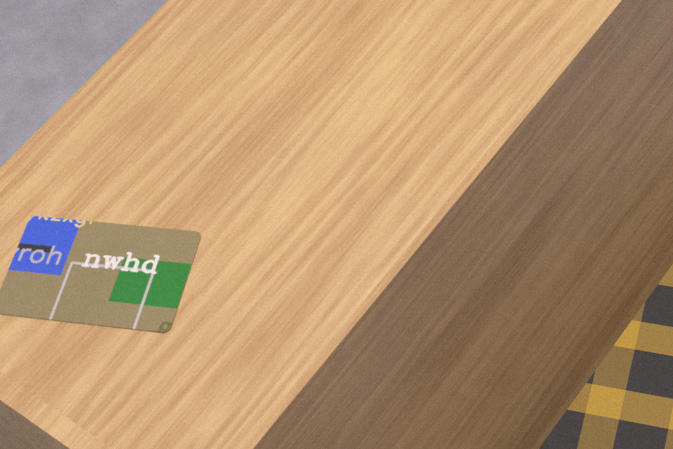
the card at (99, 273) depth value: 67cm
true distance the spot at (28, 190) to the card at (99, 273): 7cm
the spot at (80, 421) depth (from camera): 63cm
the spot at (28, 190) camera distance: 71cm
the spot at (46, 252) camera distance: 68cm
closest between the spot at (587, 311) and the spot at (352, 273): The spot at (352, 273)
